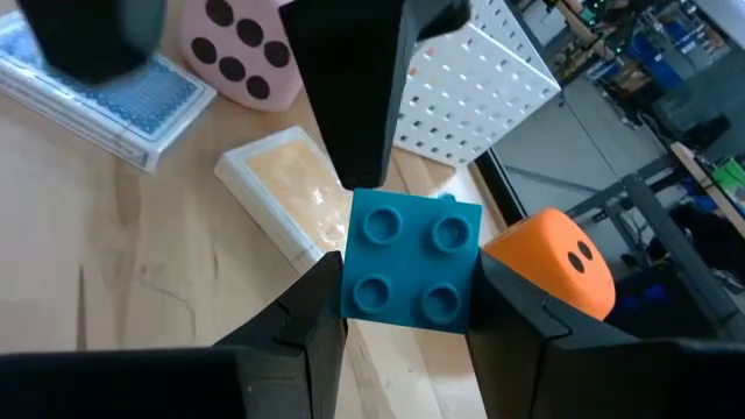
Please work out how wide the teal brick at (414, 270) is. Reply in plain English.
The teal brick at (414, 270) has a width of 3.1cm.
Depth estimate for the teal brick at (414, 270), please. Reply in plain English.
The depth of the teal brick at (414, 270) is 9.2cm.
